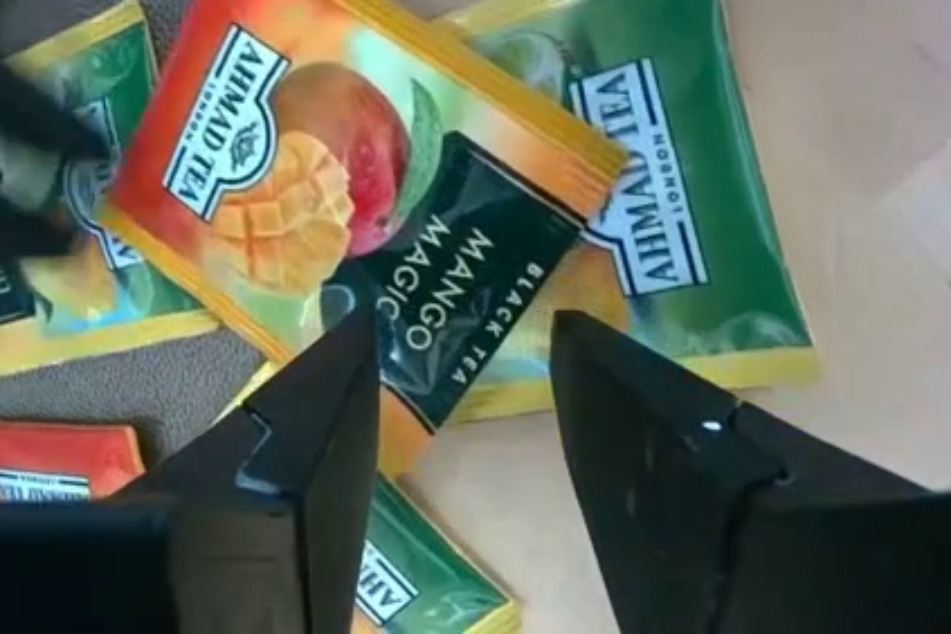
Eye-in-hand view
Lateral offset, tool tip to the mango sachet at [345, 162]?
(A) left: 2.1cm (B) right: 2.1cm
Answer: (A)
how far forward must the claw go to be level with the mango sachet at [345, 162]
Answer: 1.8cm
